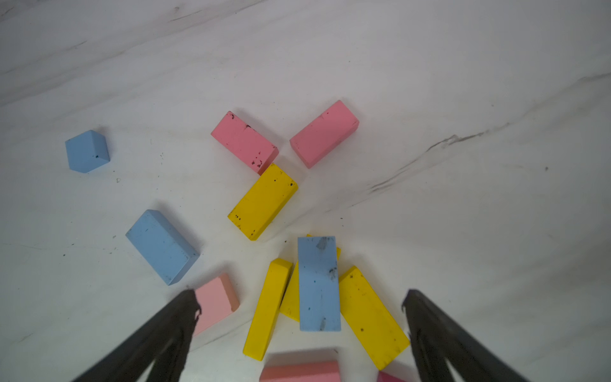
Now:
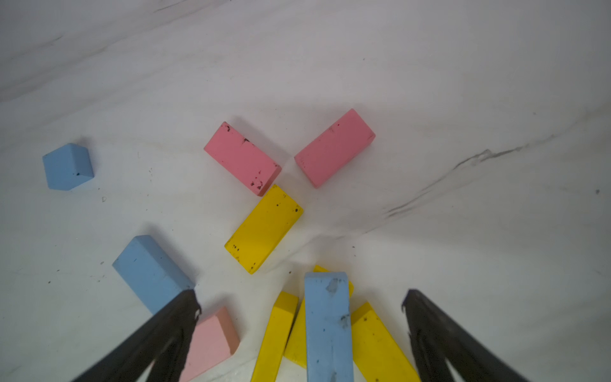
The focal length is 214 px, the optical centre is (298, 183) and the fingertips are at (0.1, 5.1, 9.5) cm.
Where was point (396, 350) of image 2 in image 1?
[378, 303]
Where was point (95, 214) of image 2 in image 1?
[110, 193]
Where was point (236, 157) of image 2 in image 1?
[239, 141]
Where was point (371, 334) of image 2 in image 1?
[357, 289]
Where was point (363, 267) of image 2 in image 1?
[350, 235]
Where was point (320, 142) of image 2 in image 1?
[312, 127]
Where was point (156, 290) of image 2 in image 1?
[165, 256]
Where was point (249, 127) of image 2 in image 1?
[250, 117]
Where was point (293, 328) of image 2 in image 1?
[288, 287]
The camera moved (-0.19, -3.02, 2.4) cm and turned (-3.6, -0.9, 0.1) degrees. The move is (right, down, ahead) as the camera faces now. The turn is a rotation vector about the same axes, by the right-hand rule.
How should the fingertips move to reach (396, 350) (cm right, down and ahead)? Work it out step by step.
Match in image 1: (378, 303)
Lens distortion: small
With the camera's turn undone = (378, 303) rotated by (3.6, 0.9, -0.1) degrees = (379, 286)
Parallax in y = 286 - 350 = -64 px
Pixels from centre = 286 - 183 = 103 px
Depth = (focal length × move down - pixels from centre × move ahead) / parallax = (214 × (-3.02) - 103 × 2.4) / (-64) = (-646.28 - 247.2) / (-64) = -893.48 / (-64) = 14.0 cm
Right of the camera ≈ 6.5 cm
Down from the camera ≈ 10.2 cm
From the fingertips = (right, down, depth) - fingertips = (6.5, 10.2, 14.0) - (0.1, 5.1, 9.5) = (6.4, 5.1, 4.5) cm
Would closing now pinch that exact spot? no
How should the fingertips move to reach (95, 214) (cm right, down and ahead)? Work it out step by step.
Match in image 1: (110, 193)
Lens distortion: small
With the camera's turn undone = (110, 193) rotated by (3.6, 0.9, -0.1) degrees = (116, 180)
Parallax in y = 180 - 214 = -34 px
Pixels from centre = 180 - 183 = -3 px
Depth = (focal length × move down - pixels from centre × move ahead) / parallax = (214 × (-3.02) - (-3) × 2.4) / (-34) = (-646.28 - (-7.2)) / (-34) = -639.08 / (-34) = 18.8 cm
Right of the camera = (x - centre x) × depth / focal length = (95 - 298) × 18.8 / 214 = -17.8 cm
Down from the camera = (y - centre y) × depth / focal length = (214 - 183) × 18.8 / 214 = 2.7 cm
From the fingertips = (right, down, depth) - fingertips = (-17.8, 2.7, 18.8) - (0.1, 5.1, 9.5) = (-17.9, -2.4, 9.3) cm
Would closing now pinch that exact spot? no
